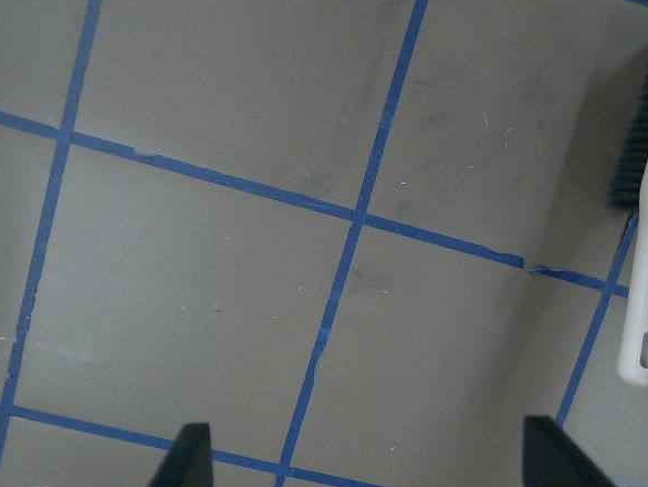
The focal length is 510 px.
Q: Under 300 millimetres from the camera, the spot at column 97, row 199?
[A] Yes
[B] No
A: B
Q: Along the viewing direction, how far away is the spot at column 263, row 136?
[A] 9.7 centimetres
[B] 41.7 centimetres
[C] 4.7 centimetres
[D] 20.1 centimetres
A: B
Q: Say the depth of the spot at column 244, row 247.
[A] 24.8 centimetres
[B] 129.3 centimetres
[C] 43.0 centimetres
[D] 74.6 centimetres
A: C
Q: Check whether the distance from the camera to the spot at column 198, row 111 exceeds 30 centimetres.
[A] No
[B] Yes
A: B
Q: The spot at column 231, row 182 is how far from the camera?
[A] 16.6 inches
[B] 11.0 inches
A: A
